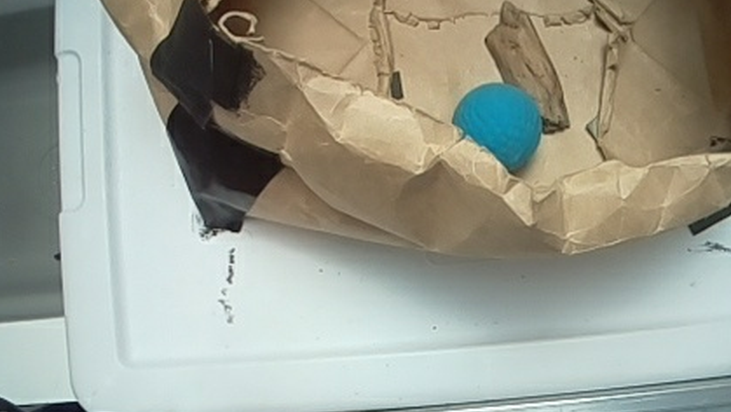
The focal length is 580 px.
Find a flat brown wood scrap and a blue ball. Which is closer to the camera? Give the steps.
Flat brown wood scrap: pixel (524, 67), depth ≈ 28.8 cm
Blue ball: pixel (498, 123), depth ≈ 25.4 cm
Depths: 25.4 < 28.8
Closer: blue ball
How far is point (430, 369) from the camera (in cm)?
27.8
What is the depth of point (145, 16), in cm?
18.6
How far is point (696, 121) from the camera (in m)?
0.282
